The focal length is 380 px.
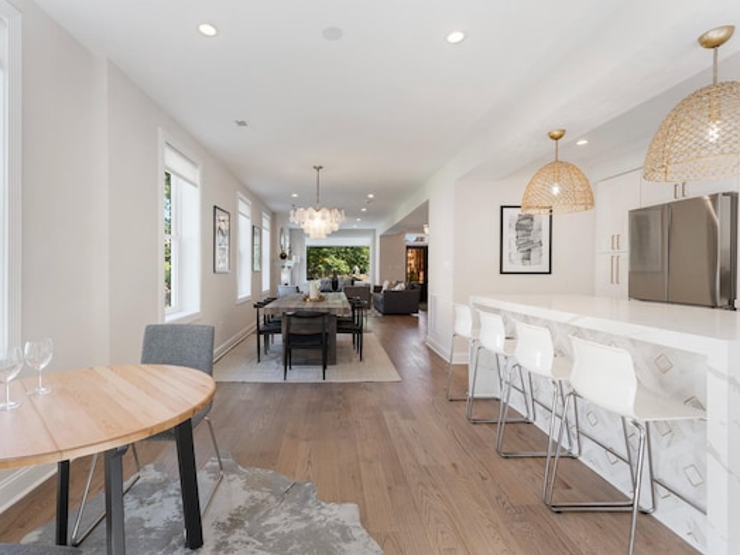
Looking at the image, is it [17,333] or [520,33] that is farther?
[520,33]

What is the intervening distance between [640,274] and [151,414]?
15.6ft

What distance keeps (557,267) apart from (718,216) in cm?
177

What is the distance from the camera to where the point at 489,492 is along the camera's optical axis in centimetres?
213

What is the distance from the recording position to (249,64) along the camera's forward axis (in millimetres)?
2572

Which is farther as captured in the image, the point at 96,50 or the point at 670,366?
the point at 96,50

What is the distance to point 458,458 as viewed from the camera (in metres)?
2.50

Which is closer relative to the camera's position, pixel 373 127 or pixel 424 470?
pixel 424 470

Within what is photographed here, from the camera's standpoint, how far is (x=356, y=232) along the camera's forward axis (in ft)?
44.5

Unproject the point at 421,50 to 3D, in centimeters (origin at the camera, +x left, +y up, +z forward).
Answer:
(-32, 148, 248)

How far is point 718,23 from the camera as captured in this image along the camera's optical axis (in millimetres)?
1788

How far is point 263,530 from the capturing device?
1.74 meters

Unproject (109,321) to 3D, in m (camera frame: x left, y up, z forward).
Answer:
(1.85, -0.31, 2.55)

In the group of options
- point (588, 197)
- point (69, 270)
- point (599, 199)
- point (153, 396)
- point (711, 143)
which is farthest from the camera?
point (599, 199)

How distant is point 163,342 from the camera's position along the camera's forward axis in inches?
82.4

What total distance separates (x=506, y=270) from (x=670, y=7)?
11.4 feet

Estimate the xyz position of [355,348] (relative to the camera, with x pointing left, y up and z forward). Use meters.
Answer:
(0.25, -1.06, 5.75)

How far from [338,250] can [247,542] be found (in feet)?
43.9

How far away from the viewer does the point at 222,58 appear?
8.20 ft

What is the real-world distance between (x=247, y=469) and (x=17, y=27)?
274 cm

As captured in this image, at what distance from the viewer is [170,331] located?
211cm

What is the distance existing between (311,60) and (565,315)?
7.49ft

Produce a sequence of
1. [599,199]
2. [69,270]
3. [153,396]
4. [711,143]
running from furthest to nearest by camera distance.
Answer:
[599,199]
[69,270]
[711,143]
[153,396]
